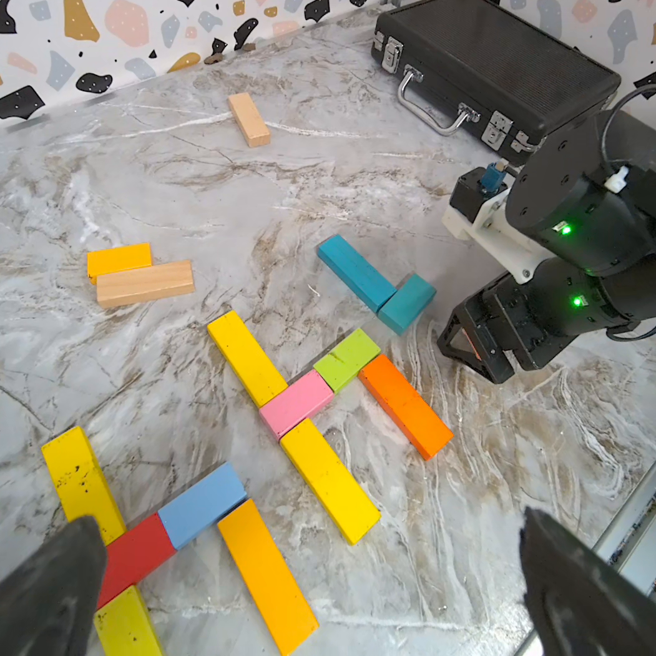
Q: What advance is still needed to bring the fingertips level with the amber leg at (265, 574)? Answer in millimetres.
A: 117 mm.
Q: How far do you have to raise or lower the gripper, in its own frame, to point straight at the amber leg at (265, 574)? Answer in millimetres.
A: Down: 204 mm.
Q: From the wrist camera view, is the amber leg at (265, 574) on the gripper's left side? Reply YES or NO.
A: YES.
